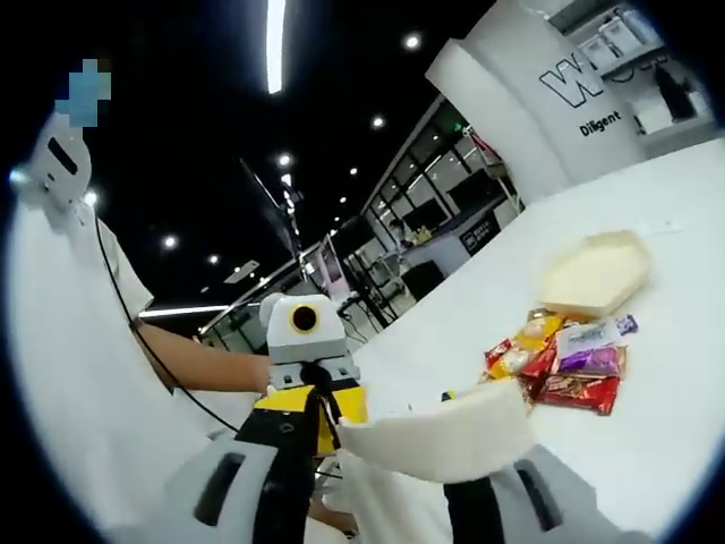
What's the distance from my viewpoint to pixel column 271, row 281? 502.3 cm.
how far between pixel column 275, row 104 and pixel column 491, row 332 About 298.0 cm apart.
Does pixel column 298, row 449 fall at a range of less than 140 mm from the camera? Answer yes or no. yes
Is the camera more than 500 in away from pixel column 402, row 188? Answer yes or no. no
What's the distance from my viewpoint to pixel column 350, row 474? Roughly 24.3 cm.
